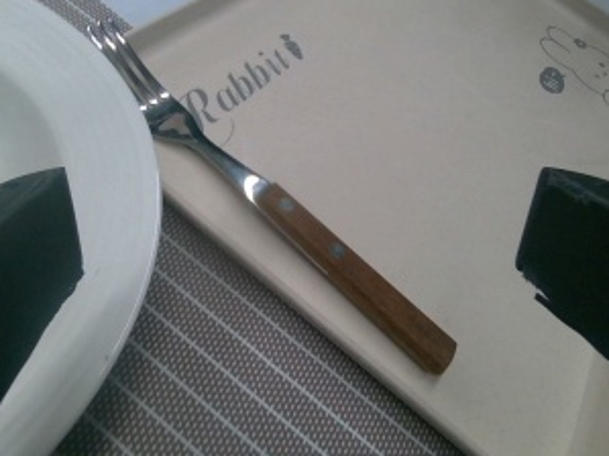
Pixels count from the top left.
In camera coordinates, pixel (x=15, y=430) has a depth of 9.9 centimetres.
